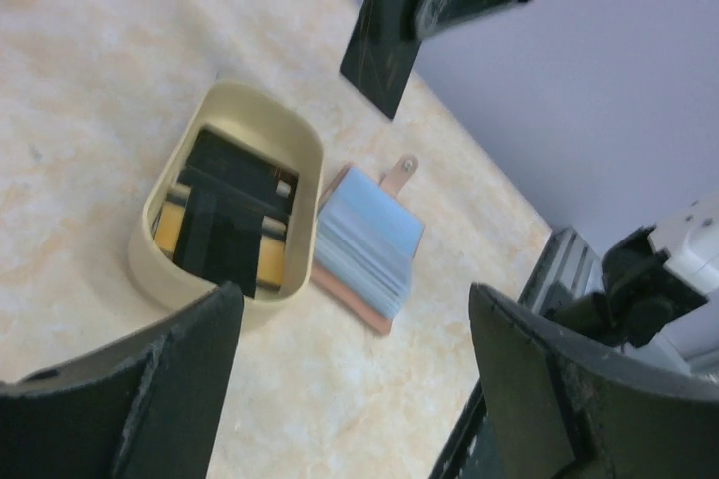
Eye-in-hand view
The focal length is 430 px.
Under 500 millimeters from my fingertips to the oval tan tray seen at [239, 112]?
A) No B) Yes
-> B
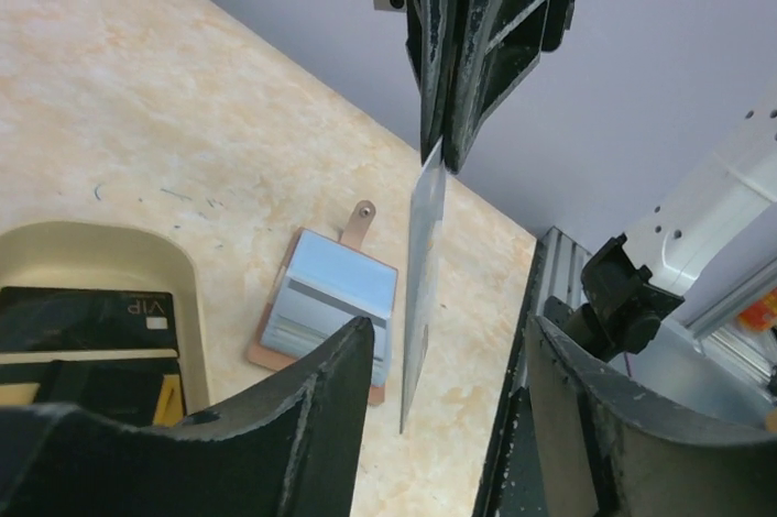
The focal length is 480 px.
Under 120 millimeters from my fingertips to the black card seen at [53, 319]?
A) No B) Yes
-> A
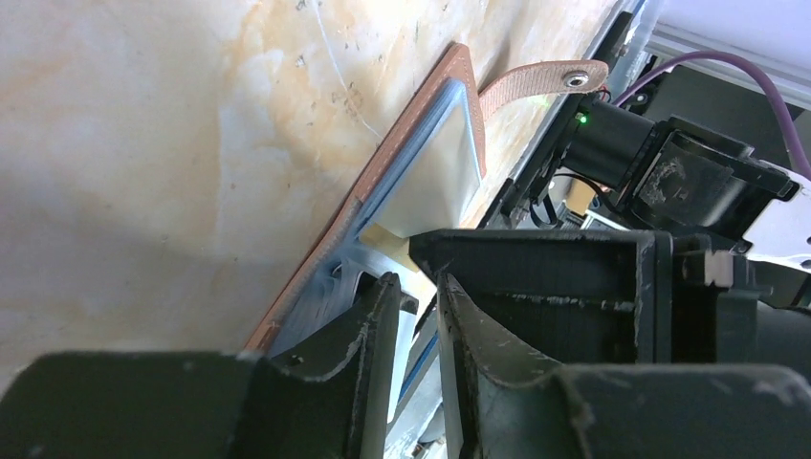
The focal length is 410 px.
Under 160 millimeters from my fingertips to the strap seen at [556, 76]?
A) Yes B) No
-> A
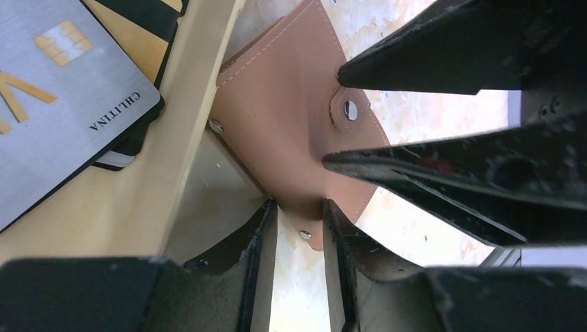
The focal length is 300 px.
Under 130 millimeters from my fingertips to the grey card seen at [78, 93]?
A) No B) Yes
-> B
